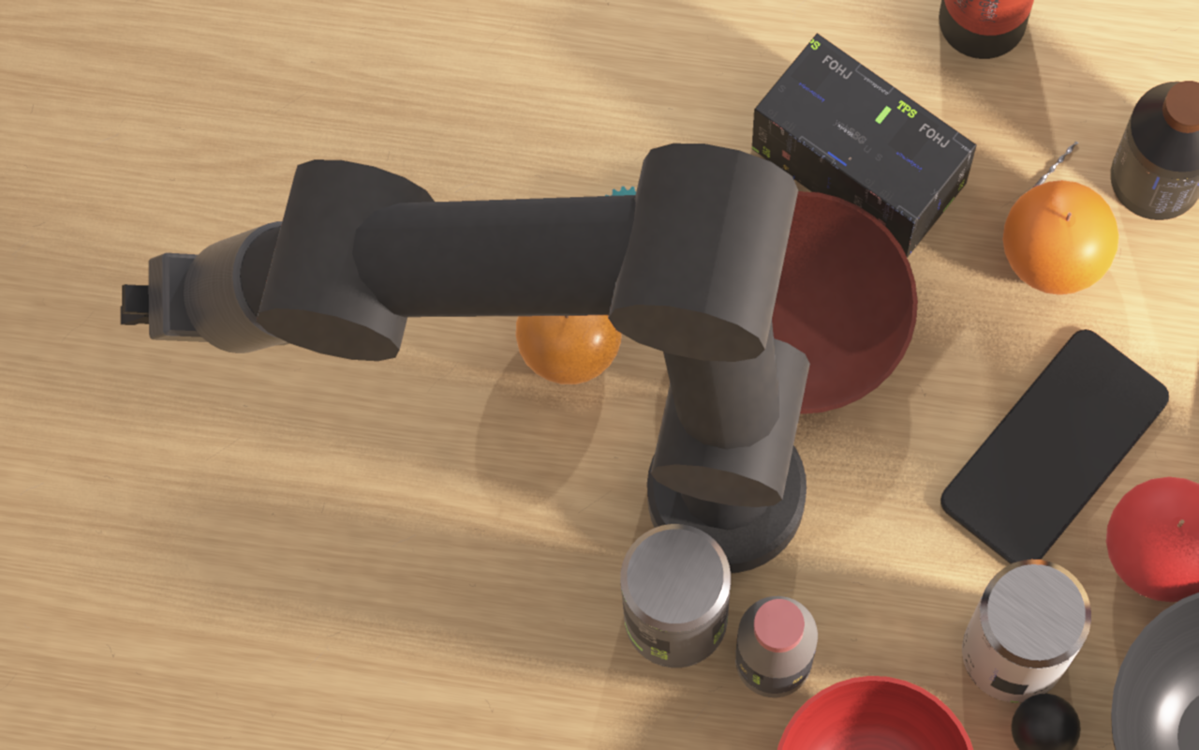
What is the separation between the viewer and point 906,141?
5.953ft

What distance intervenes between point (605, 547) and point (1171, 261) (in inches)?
16.54

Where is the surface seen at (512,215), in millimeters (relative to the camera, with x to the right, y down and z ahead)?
(-43, -80, 1412)

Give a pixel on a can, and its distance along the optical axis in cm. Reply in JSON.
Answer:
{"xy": [675, 595], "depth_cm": 168.1}

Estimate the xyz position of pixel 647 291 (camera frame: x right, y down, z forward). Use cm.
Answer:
(2.3, -4.0, 133.9)

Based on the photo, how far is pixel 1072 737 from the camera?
173.6 centimetres

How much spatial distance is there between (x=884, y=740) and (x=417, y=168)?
49.3cm

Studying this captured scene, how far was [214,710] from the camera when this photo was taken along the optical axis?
179.3 centimetres

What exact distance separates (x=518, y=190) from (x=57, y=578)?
0.40 metres

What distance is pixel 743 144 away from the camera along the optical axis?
189.4 centimetres

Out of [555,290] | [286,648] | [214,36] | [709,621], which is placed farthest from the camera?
[214,36]

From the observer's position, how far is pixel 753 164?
135.4cm

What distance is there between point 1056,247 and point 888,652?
0.28m

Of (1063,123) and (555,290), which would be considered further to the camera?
(1063,123)

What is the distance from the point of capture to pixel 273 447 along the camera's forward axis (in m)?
1.84

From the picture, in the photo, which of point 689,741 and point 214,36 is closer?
point 689,741

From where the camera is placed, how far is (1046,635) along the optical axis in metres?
1.67

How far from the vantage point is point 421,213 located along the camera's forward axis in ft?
4.74
